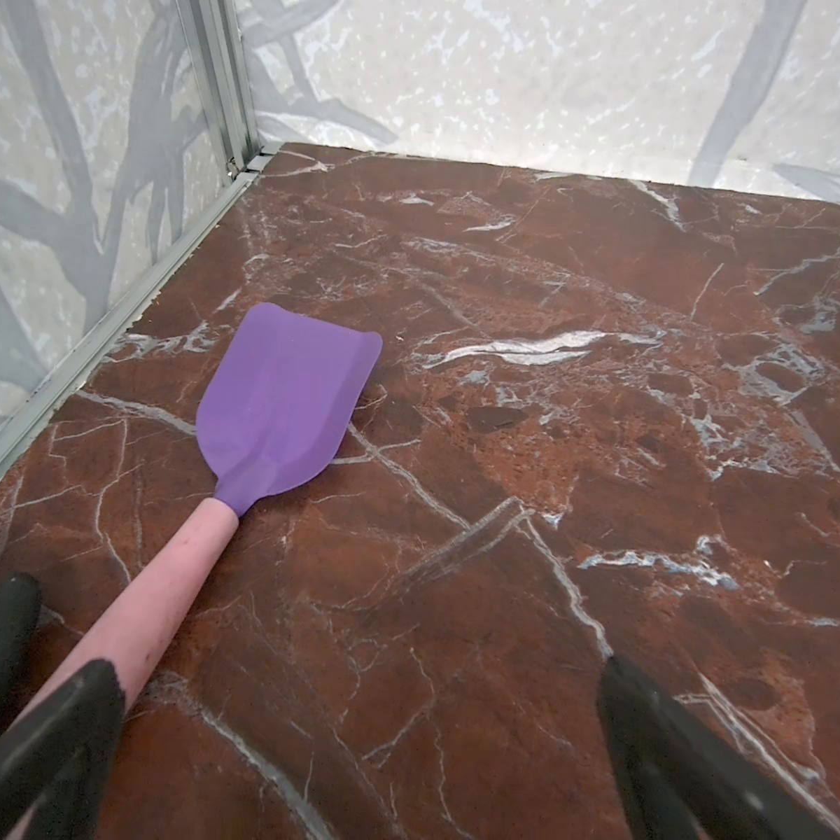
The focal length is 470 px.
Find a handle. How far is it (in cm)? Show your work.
Pixel: (130, 637)
Opposite edges: (113, 602), (167, 646)
Size in the image = sqrt((167 - 113)^2 + (646 - 602)^2) = 70 px
Real size: about 2.2 cm
Depth = focal length * real size / size in the image = 470 * 2.2 / 70 = 14.8 cm
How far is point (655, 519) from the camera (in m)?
0.188
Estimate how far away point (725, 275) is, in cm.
27.7
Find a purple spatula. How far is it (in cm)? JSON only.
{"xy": [284, 389], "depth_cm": 21.3}
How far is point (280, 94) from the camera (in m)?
0.410
